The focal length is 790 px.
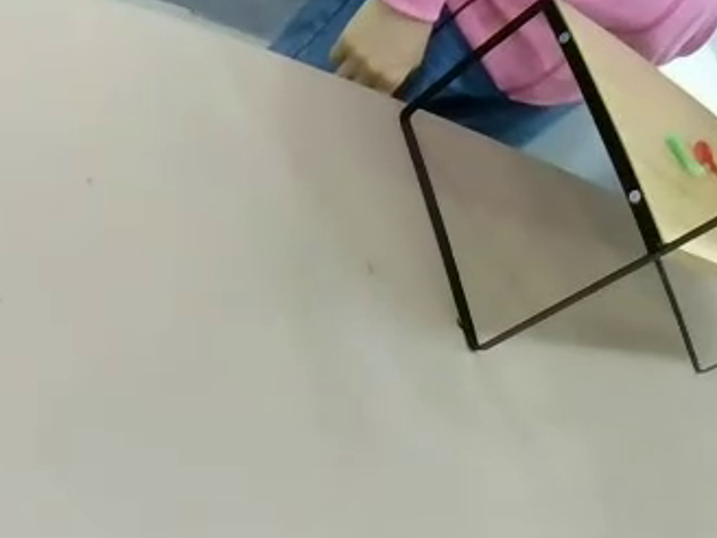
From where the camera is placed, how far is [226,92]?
59.4 centimetres

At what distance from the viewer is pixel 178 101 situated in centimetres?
55.4

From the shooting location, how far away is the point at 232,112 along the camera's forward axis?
1.923 feet

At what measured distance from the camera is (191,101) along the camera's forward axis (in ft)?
1.84

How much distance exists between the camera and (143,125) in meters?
0.52

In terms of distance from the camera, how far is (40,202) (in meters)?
0.43
